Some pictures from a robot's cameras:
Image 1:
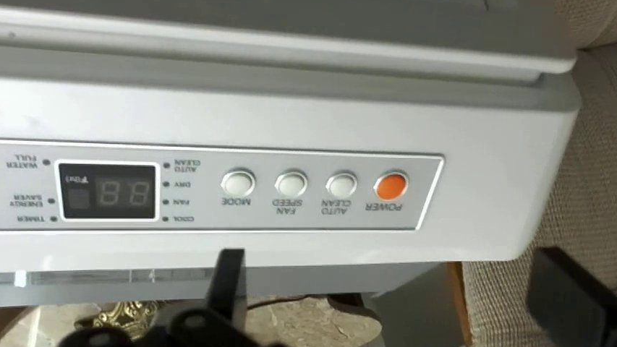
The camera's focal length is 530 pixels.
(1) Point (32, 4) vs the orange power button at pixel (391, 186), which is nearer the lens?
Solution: Point (32, 4)
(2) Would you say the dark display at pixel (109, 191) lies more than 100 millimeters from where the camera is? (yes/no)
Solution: Yes
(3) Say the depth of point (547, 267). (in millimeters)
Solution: About 152 millimeters
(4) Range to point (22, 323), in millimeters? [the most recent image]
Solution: About 734 millimeters
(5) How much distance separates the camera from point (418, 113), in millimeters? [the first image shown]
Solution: About 248 millimeters
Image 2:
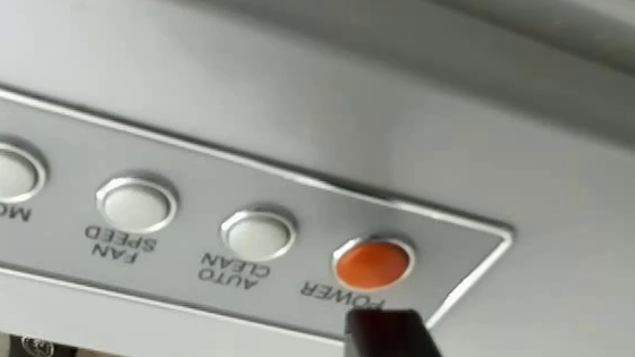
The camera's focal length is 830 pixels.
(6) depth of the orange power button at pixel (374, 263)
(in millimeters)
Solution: About 176 millimeters
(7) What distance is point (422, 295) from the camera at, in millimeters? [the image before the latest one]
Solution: About 1576 millimeters
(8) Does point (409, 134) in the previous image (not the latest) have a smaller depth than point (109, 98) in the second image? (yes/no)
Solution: No
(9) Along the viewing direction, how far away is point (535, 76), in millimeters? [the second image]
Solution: About 157 millimeters
